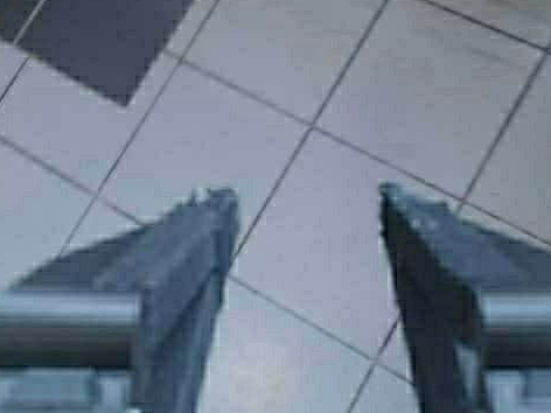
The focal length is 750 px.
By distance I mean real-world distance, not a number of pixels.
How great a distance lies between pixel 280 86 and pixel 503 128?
0.40 metres

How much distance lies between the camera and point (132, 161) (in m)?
1.39

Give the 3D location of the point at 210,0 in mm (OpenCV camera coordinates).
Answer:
(-122, -388, 1409)

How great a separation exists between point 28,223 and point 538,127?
91.8cm

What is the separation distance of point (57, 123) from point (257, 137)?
390 millimetres

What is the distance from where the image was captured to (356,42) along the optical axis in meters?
1.32

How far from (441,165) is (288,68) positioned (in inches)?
12.87

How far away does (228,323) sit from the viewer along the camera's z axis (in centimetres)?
129.0

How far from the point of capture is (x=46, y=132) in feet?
4.73

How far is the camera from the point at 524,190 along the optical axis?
1.21 metres

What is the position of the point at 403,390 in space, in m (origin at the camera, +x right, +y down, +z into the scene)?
(0.202, 0.292, 1.202)

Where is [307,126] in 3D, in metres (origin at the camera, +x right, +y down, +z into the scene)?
(0.056, -0.140, 1.316)

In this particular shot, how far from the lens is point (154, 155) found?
1378 mm

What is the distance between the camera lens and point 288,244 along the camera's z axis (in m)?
1.29

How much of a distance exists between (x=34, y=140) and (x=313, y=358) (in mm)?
665

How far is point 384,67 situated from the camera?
1.30 meters

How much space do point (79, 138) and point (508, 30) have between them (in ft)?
2.62

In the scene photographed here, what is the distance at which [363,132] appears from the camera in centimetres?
129.0
